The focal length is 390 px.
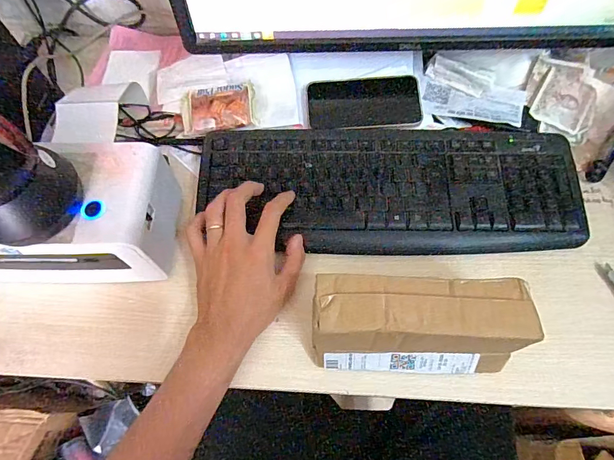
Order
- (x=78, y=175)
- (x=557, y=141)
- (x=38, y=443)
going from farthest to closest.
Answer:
(x=38, y=443) > (x=557, y=141) > (x=78, y=175)

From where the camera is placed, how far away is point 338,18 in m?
0.463

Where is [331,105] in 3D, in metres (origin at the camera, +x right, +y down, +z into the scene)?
(0.032, -0.164, 0.514)

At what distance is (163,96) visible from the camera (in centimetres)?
53.0

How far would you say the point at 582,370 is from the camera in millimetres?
407

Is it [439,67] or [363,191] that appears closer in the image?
[363,191]

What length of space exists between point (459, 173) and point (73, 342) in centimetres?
47.6

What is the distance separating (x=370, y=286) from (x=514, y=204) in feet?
0.744

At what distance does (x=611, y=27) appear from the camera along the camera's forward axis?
456 millimetres

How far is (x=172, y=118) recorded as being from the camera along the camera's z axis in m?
0.533

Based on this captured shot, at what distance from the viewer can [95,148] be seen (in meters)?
0.393

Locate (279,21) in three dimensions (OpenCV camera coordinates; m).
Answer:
(-0.032, -0.244, 0.455)

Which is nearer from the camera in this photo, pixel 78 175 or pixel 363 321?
pixel 363 321

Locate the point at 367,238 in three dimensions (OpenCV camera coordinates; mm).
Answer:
(70, 9, 447)

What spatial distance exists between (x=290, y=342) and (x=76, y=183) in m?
0.260

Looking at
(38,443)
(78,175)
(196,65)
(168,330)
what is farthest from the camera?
(38,443)

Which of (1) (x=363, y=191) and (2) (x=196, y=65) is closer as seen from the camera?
(1) (x=363, y=191)

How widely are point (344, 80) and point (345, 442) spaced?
534 mm

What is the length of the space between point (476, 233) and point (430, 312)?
156mm

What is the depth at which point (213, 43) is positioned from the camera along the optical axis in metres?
0.466

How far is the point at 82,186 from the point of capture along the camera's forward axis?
372mm

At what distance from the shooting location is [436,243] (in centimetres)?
44.0
